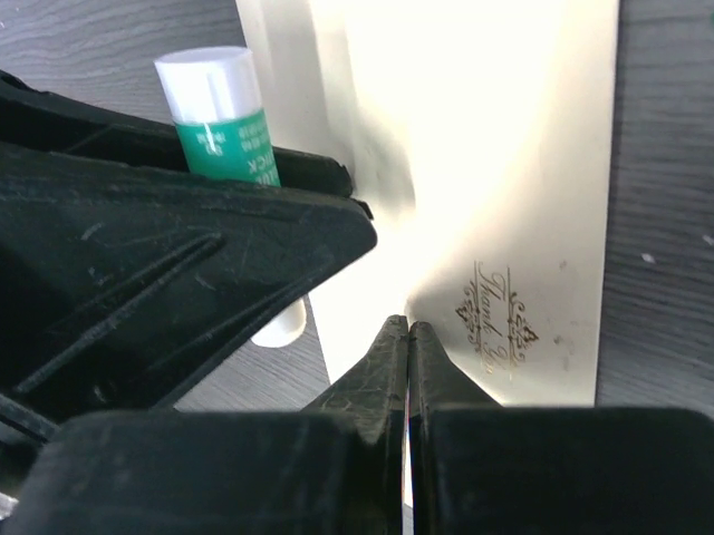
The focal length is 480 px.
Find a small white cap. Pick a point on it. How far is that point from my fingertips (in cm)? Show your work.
Where the fingertips would meet: pixel (409, 332), depth ≈ 14.9 cm
Small white cap: pixel (206, 75), depth ≈ 9.3 cm
Ahead = object depth - fingertip depth = 9.3 - 14.9 = -5.6 cm
Right of the fingertips ≈ -3.8 cm
Down from the fingertips ≈ -5.7 cm
Distance = √(ahead² + right² + down²) = √((-5.6)² + (-3.8)² + (-5.7)²) = 8.8 cm
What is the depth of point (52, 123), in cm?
10.7
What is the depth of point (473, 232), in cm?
12.2
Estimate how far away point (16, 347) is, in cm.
9.4
